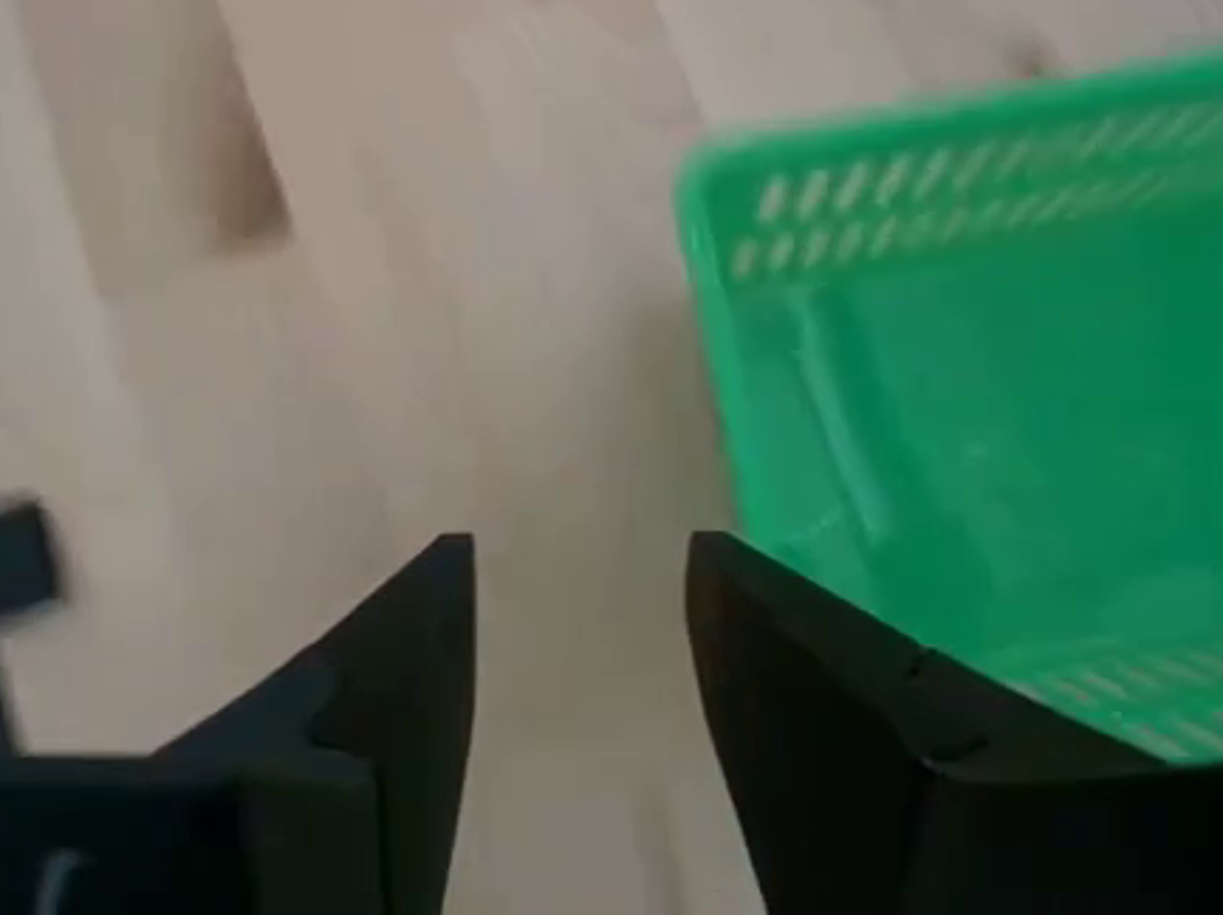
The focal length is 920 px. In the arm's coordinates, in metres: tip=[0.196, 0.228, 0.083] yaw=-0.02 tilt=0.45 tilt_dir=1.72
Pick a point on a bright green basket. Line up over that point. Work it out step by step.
Bright green basket: at (1043, 280)
Where the gripper would land: (582, 533)
Error right in the picture: about 0.100 m
Error up in the picture: about 0.054 m
Picture right, in the arm's axes = (cos(yaw), sin(yaw)) = (cos(-0.02), sin(-0.02)) = (1.000, -0.020)
Picture up, in the arm's axes = (-sin(yaw), cos(yaw)) = (0.020, 1.000)
Move = error right * picture right + error up * picture up = 0.100 * (1.000, -0.020) + 0.054 * (0.020, 1.000) = (0.101, 0.052) m
Goal = tip + move = (0.196, 0.228) + (0.101, 0.052) = (0.297, 0.280) m
Length of the move = sqrt(0.101^2 + 0.052^2) = 0.114 m
Lined up to begin with (within 0.02 m)? 0.114 >= 0.02, so no
